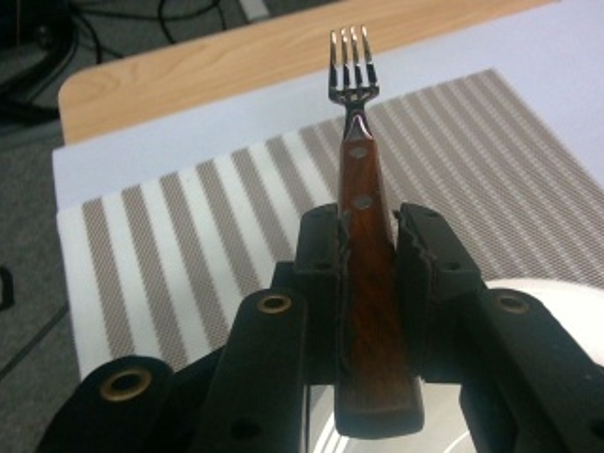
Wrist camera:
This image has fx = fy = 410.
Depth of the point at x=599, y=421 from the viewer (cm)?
4.6

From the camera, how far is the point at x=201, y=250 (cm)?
22.8

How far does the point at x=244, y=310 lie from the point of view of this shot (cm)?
7.1

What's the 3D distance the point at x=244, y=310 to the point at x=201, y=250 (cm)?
16.3

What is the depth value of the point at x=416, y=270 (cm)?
8.2

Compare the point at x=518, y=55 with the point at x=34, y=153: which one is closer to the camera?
point at x=518, y=55

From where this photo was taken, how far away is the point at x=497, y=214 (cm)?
22.8

